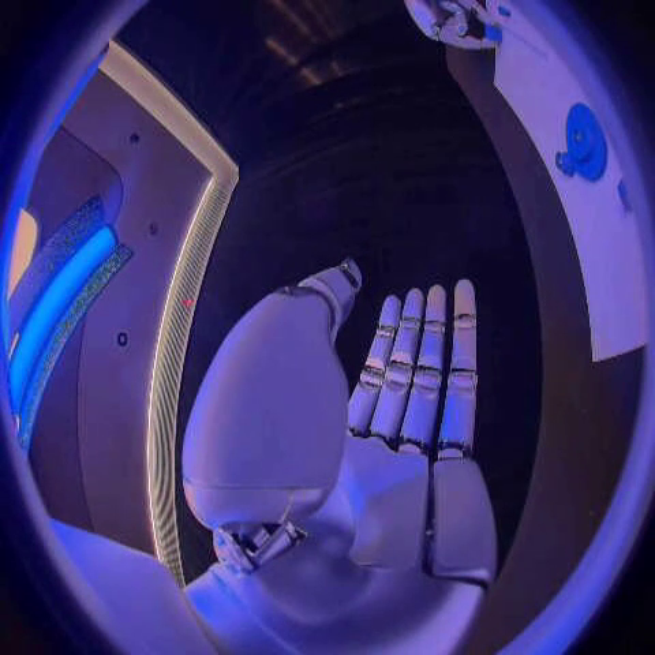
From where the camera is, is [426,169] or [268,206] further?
[268,206]

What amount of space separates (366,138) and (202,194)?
1.234m

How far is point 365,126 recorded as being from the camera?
0.836m

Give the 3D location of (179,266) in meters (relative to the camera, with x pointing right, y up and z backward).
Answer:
(-1.048, 0.334, -1.001)

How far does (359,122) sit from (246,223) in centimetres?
89.3

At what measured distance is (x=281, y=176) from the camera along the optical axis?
1024 mm

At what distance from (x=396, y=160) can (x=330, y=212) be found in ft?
1.254

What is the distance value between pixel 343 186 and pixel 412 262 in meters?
0.475

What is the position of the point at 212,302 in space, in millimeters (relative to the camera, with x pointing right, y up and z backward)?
(-747, 124, -1023)

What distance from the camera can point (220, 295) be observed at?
997 mm

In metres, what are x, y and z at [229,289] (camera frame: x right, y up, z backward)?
(-0.577, 0.169, -0.963)

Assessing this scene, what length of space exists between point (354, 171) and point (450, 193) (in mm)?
464

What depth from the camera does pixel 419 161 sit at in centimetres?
65.0

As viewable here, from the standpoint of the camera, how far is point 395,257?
611mm

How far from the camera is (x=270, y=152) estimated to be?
3.927 ft

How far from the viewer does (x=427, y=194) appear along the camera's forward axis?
0.607 metres

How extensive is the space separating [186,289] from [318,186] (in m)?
1.043

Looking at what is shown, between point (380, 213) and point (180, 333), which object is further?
point (180, 333)

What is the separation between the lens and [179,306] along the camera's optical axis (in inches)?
39.72

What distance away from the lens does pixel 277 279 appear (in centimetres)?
81.6
